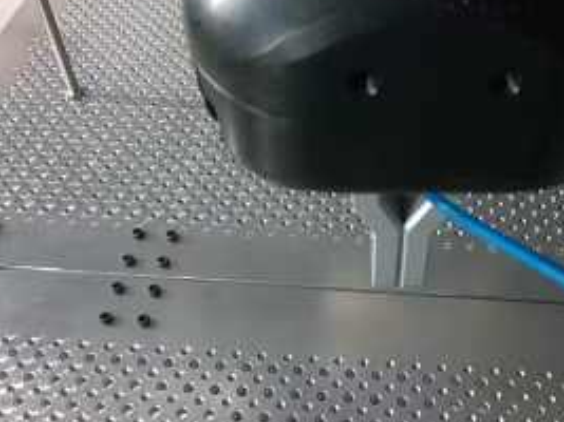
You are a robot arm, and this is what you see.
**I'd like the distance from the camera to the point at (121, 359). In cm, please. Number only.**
50.9

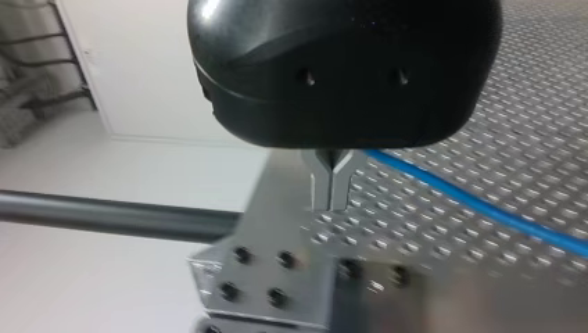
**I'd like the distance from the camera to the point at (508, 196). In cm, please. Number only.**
31.9

